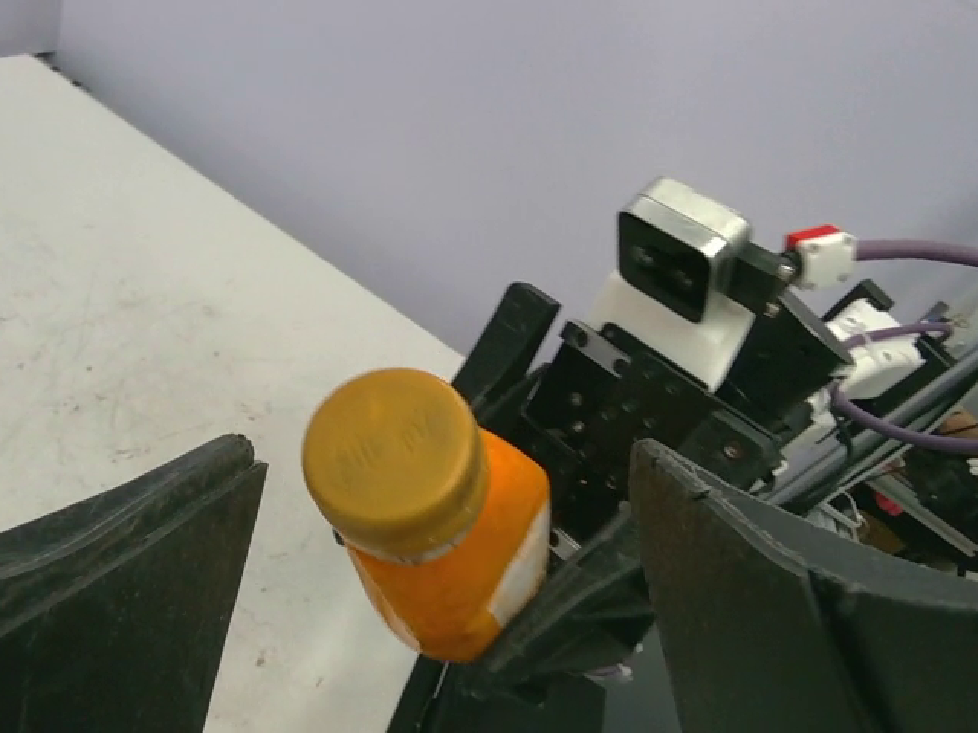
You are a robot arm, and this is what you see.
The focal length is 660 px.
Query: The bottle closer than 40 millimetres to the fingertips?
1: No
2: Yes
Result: 2
